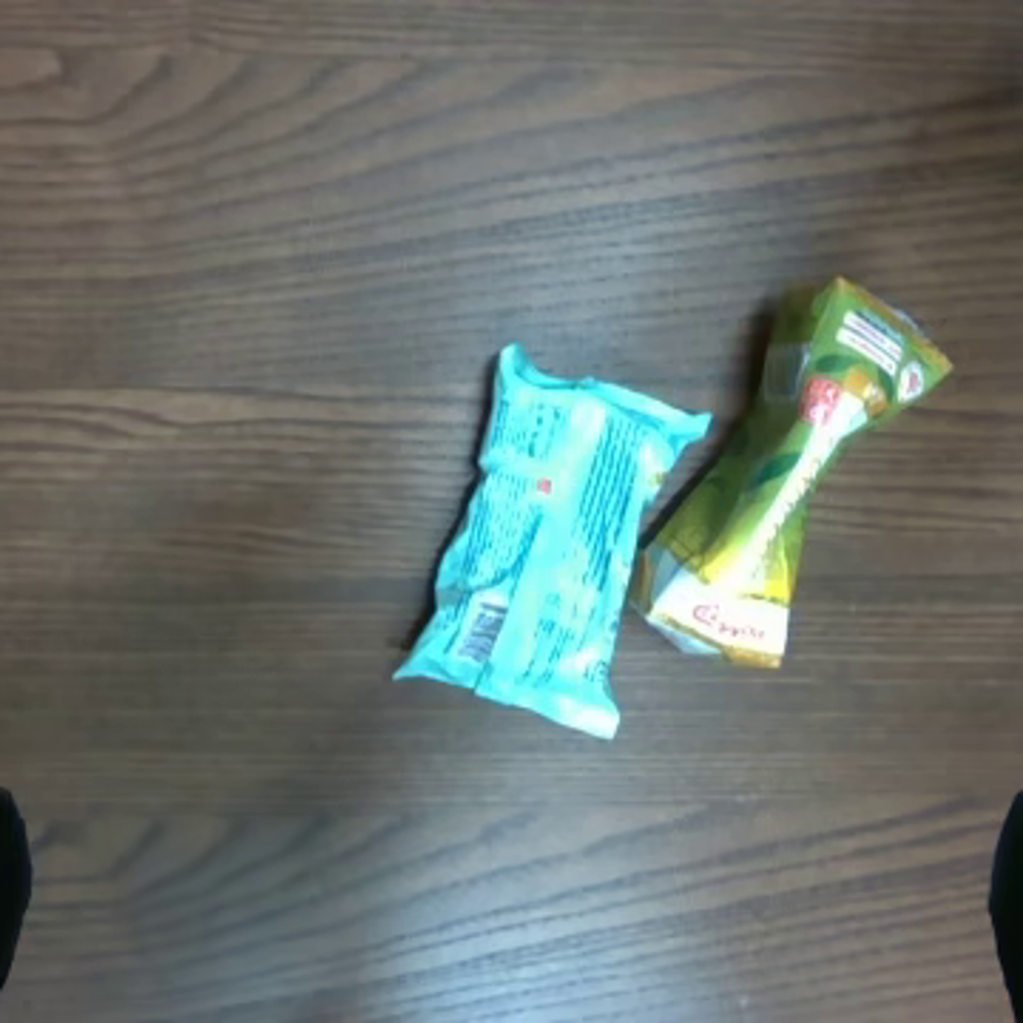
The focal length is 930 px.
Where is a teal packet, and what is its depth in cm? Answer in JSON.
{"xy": [583, 444], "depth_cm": 32.6}
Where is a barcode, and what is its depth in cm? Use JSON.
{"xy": [481, 637], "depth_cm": 33.0}
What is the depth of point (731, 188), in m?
0.35
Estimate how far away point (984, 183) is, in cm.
35.9
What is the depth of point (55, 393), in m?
0.34
